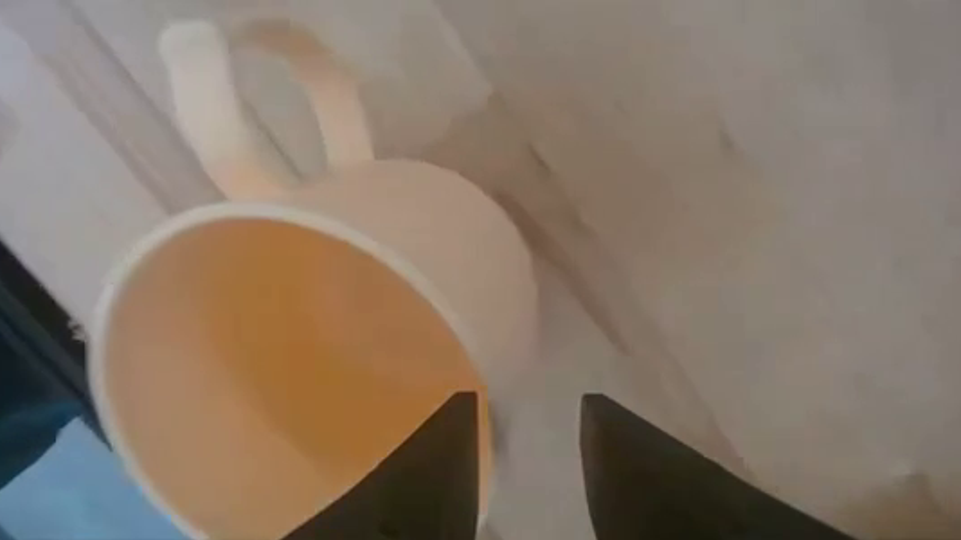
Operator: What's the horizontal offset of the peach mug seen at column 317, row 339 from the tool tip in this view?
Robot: Left: 61 millimeters.
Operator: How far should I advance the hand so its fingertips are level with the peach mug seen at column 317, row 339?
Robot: 67 millimeters.
